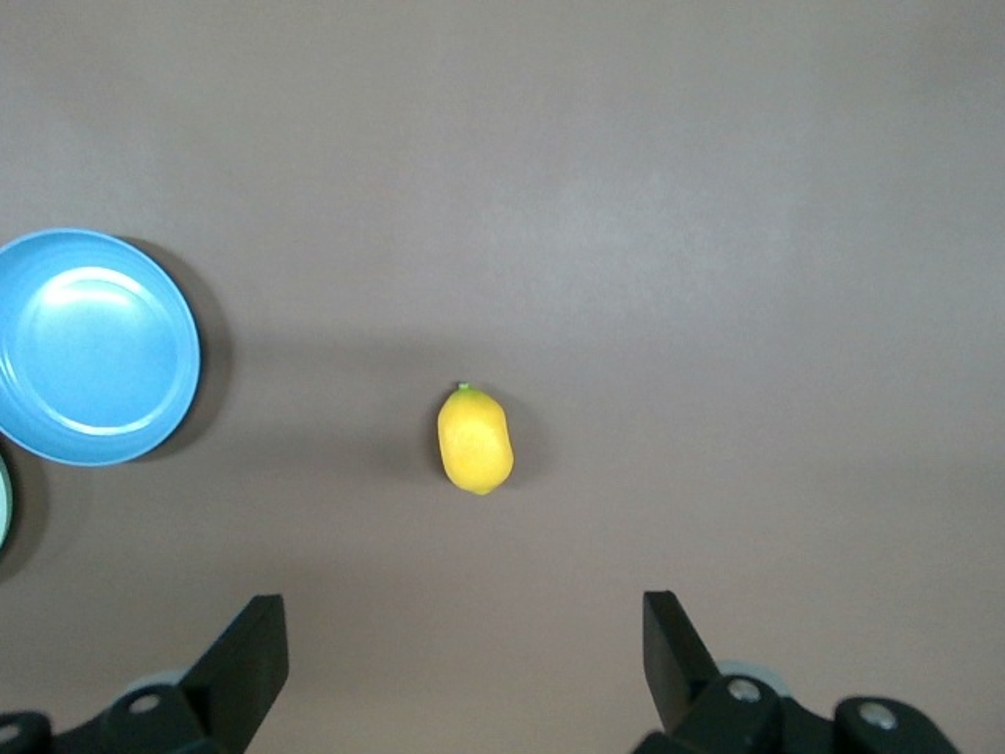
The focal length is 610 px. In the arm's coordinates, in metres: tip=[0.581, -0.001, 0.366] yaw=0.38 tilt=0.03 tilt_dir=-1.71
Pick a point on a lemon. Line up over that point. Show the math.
Lemon: at (476, 451)
Going straight down, the gripper lands at: (495, 389)
Gap right in the picture ≈ -0.014 m
Gap up in the picture ≈ -0.040 m
Picture right, in the arm's axes = (cos(yaw), sin(yaw)) = (cos(0.38), sin(0.38)) = (0.929, 0.371)
Picture up, in the arm's axes = (-sin(yaw), cos(yaw)) = (-0.371, 0.929)
Move = gap right × picture right + gap up × picture up = -0.014 × (0.929, 0.371) + (-0.040) × (-0.371, 0.929) = (0.002, -0.042) m
Target = tip + move = (0.581, -0.001) + (0.002, -0.042) = (0.583, -0.043) m
Length of the move = √(0.002² + (-0.042)²) = 0.042 m
Already lined up (within 0.02 m)? 0.042 ≥ 0.02, so no
